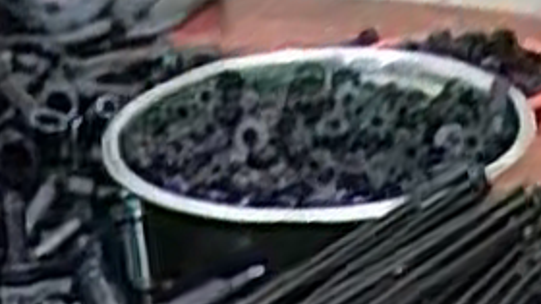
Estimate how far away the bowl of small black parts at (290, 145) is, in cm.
76.3
